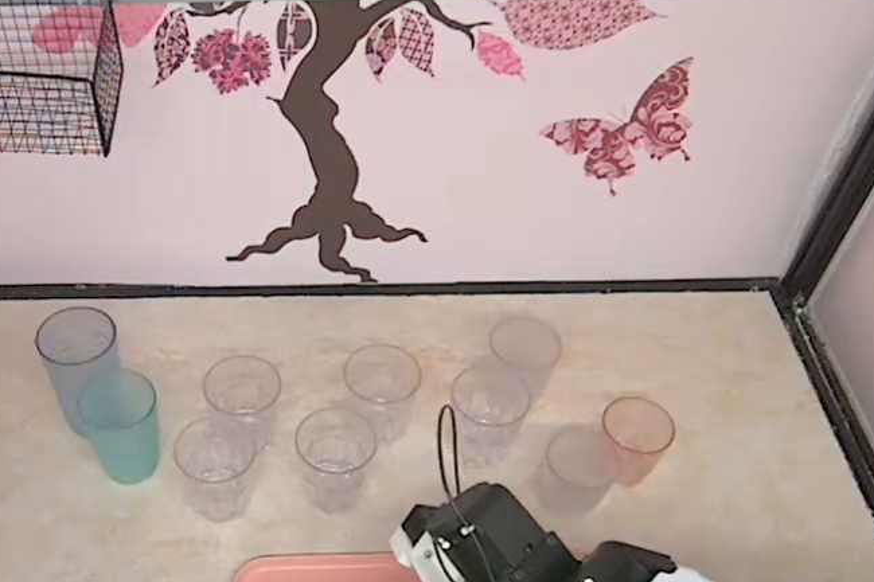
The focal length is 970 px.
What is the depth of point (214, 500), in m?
1.013
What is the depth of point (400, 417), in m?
1.088
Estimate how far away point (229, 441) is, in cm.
105.6
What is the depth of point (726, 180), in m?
1.187
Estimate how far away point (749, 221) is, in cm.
123.1
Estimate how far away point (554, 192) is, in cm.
118.3
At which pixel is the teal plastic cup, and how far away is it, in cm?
(121, 410), 108.3 cm
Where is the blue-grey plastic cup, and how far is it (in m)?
(77, 346), 1.043 m
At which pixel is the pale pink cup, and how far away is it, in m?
(580, 469), 1.051 m
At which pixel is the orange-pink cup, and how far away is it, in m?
(639, 430), 1.006 m
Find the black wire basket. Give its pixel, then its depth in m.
(36, 71), 0.811 m
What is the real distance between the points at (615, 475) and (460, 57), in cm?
47.0
